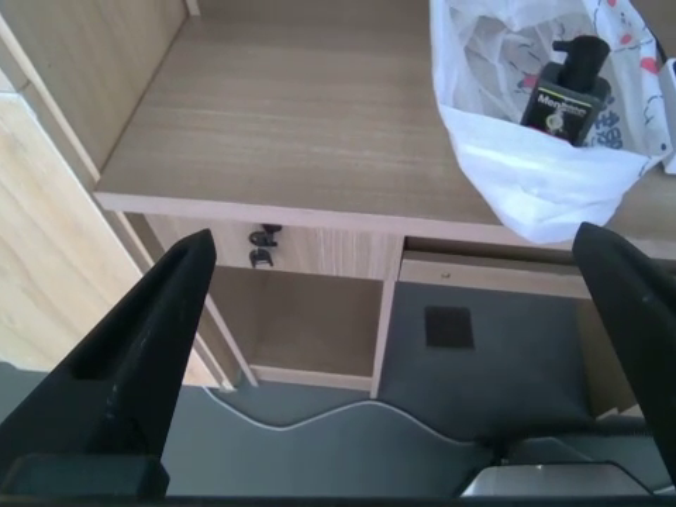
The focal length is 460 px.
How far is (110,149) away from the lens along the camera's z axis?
1.653ft

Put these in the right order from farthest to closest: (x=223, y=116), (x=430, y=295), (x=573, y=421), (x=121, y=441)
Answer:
(x=430, y=295), (x=573, y=421), (x=223, y=116), (x=121, y=441)

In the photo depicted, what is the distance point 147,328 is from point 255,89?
523 millimetres

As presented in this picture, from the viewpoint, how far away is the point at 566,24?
1.861 feet

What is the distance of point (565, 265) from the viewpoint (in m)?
0.542

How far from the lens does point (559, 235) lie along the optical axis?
425 mm

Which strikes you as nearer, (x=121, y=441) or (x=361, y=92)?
(x=121, y=441)

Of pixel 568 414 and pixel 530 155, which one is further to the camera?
pixel 568 414

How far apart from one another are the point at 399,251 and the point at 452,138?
0.158 m

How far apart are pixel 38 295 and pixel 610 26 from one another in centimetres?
84.6

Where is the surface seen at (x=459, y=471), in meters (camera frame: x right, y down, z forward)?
(0.267, 0.477, 0.996)

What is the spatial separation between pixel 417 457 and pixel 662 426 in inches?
39.54

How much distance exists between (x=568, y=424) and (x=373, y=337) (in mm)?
490

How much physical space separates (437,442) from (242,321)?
1.673ft

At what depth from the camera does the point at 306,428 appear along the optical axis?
40.86 inches

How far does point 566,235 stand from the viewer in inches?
16.72

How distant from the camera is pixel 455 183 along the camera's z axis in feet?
1.575

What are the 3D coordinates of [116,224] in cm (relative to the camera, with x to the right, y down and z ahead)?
(-25.6, -3.3, 53.9)

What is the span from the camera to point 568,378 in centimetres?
109.1

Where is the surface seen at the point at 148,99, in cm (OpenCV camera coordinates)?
(-22.4, -18.2, 55.3)

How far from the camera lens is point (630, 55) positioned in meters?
0.476

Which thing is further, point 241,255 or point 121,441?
point 241,255

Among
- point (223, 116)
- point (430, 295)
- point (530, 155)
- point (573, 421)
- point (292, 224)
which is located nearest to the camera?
point (530, 155)
